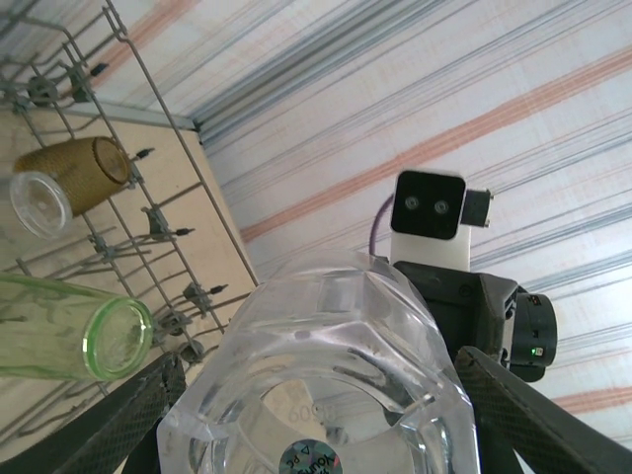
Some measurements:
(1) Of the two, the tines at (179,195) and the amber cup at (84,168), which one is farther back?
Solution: The tines.
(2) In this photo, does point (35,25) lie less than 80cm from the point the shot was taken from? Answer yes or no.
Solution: Yes.
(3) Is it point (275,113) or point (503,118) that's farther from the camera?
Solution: Point (275,113).
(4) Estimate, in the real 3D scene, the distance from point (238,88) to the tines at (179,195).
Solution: 28.0cm.
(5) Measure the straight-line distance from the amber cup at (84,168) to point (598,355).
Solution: 82.2cm.
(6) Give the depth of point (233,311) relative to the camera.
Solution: 67.0cm.
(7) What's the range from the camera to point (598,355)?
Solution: 66.4cm.
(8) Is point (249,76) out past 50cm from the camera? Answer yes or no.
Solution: Yes.
